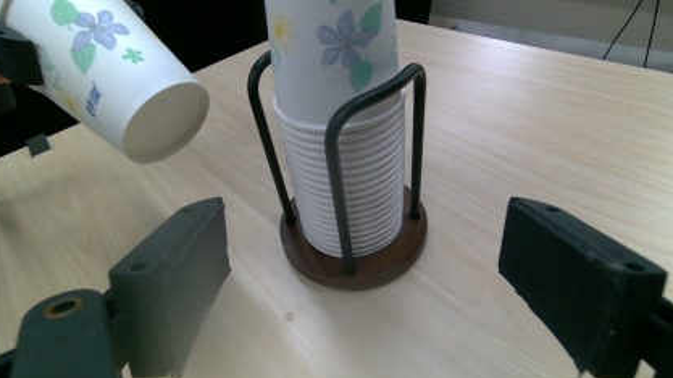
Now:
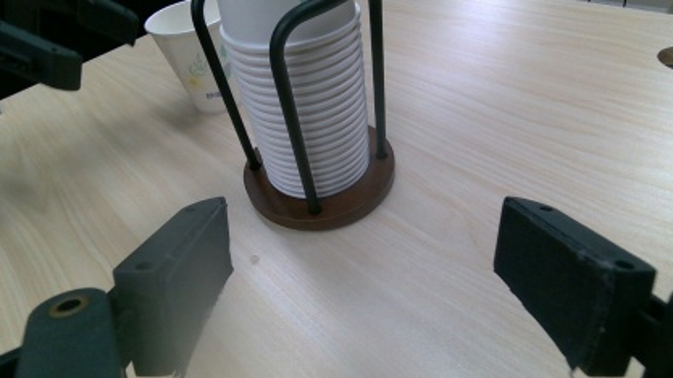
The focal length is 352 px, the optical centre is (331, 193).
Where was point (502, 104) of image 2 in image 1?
[532, 166]
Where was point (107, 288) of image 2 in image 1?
hidden
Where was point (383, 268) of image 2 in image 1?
[416, 334]
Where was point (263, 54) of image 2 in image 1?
[317, 133]
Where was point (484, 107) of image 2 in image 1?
[514, 168]
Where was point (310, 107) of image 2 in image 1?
[354, 179]
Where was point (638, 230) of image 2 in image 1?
out of view
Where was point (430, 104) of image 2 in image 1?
[460, 162]
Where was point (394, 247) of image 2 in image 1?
[427, 313]
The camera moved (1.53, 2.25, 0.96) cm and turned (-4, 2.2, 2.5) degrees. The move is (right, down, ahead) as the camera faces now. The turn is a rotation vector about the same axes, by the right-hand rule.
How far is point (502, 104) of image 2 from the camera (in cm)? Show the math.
Match in image 1: (532, 166)
Lens distortion: small
With the camera's turn undone = (532, 166) rotated by (4, -2.2, -2.5) degrees = (514, 134)
Parallax in y = 134 - 104 = 30 px
Pixels from centre = 134 - 193 = -59 px
Depth = (focal length × move down - pixels from centre × move ahead) / parallax = (352 × 2.25 - (-59) × 0.96) / 30 = (792 - (-56.64)) / 30 = 848.64 / 30 = 28.3 cm
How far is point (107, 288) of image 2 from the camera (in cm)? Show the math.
Match in image 1: hidden, so can't triangulate
Estimated depth ≈ 21.3 cm
